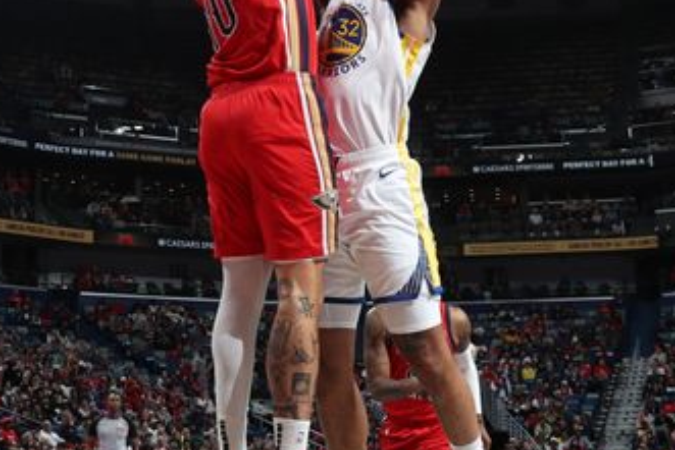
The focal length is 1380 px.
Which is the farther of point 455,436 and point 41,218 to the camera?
point 41,218

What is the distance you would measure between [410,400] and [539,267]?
34.1 meters

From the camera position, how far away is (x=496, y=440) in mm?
10699

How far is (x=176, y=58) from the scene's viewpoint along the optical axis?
1635 inches

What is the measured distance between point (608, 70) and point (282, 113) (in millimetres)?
38128

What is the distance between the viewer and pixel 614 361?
121 ft

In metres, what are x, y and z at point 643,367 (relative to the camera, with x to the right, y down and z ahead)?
(7.85, 3.66, 36.05)

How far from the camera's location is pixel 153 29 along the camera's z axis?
136ft

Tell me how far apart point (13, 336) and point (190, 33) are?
1375cm

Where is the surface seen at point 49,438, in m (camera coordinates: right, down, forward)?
(-4.73, 3.51, 22.75)

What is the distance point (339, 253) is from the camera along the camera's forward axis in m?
5.28

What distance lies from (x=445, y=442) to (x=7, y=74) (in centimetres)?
3303

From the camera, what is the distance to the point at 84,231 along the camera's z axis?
36.4 meters

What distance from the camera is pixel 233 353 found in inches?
194

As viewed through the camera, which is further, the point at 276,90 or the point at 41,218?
the point at 41,218

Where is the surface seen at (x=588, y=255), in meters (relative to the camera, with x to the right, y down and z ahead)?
(7.29, 0.88, 40.65)

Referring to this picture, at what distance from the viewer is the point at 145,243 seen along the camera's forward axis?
3713 cm

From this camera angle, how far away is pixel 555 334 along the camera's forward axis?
1491 inches

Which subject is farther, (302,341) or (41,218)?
(41,218)

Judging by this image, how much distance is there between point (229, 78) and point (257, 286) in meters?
0.75

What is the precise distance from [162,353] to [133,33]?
1150cm
